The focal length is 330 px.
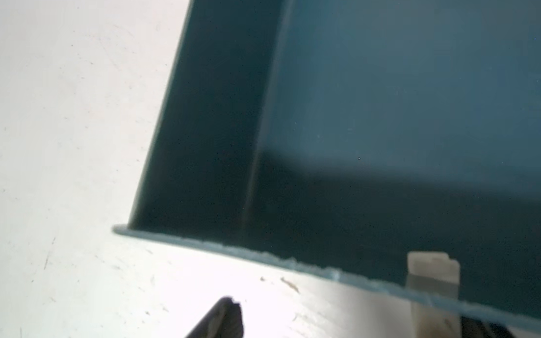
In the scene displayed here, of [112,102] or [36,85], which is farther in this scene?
[36,85]

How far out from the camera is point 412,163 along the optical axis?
0.412 feet

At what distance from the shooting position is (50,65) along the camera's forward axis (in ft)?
0.820

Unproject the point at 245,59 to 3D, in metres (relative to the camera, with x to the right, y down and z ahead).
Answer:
(-0.009, -0.044, 0.143)

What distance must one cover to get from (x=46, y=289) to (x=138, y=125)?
0.306 feet

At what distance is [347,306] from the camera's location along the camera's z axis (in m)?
0.139

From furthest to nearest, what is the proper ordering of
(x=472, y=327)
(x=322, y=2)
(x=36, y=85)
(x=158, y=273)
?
(x=36, y=85), (x=158, y=273), (x=322, y=2), (x=472, y=327)

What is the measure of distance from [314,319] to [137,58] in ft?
0.560

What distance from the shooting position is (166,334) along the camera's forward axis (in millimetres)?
177

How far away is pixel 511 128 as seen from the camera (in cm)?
11.0

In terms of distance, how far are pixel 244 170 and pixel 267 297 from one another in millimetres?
53

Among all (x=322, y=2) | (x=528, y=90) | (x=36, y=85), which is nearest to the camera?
(x=528, y=90)

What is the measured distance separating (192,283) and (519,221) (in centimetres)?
14.5

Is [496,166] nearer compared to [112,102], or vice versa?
[496,166]

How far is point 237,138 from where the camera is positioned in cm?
14.6

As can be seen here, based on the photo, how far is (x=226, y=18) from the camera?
12.9 centimetres

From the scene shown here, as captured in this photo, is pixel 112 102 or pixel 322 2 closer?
pixel 322 2

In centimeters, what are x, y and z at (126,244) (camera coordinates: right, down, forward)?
(-7.1, 3.4, 19.6)

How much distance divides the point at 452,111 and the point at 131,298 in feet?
0.571

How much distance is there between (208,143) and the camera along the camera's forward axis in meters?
0.135

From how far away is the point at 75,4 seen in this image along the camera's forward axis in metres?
0.251

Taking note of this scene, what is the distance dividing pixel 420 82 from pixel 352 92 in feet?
0.097

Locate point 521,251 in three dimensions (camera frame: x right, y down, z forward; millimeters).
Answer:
(91, 28, 107)
